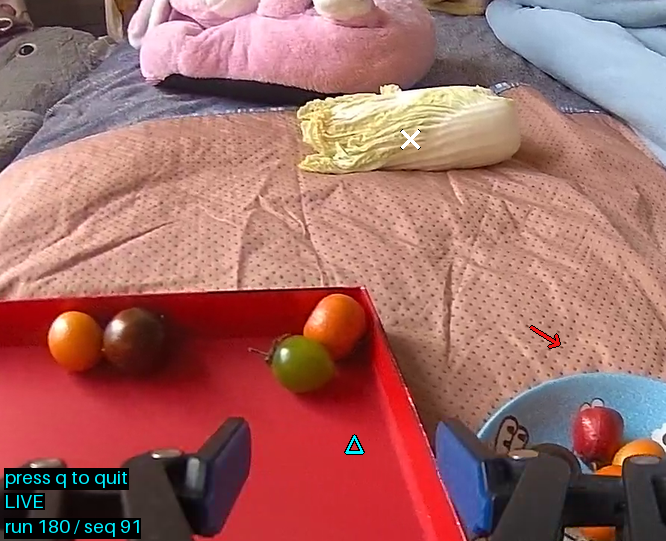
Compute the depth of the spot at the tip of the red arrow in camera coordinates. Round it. 13 inches.
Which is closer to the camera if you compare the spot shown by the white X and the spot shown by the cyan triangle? The spot shown by the cyan triangle.
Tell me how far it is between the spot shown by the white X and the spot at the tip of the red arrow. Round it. 9 inches.
